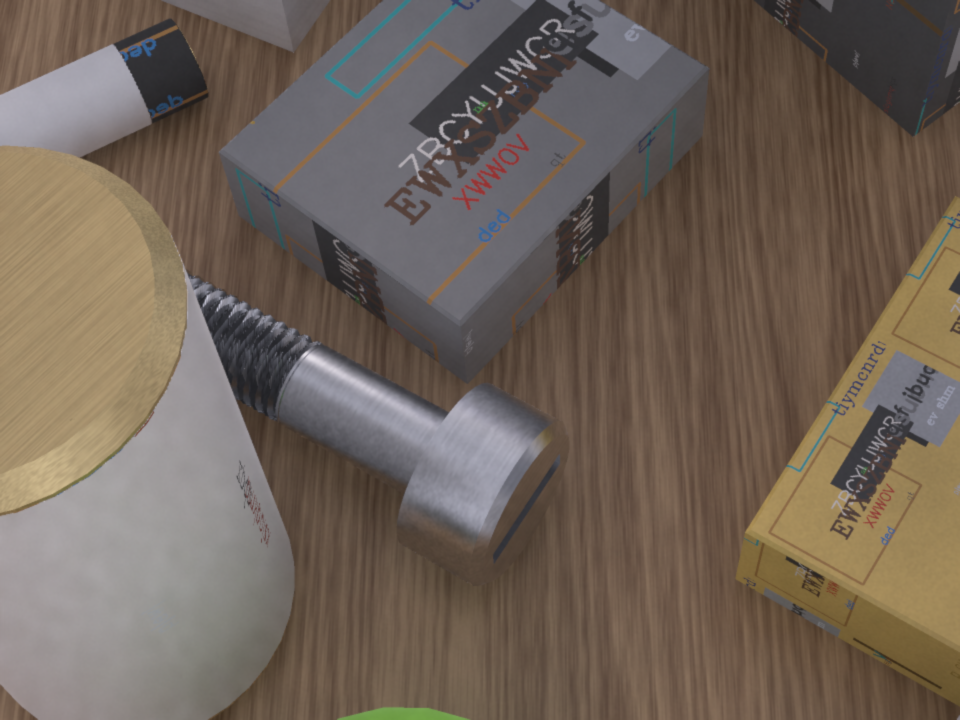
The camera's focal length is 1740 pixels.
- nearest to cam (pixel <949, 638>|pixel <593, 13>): Pixel <949, 638>
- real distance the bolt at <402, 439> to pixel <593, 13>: 4.6 inches
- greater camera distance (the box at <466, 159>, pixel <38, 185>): The box at <466, 159>
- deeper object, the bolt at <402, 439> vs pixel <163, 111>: Pixel <163, 111>
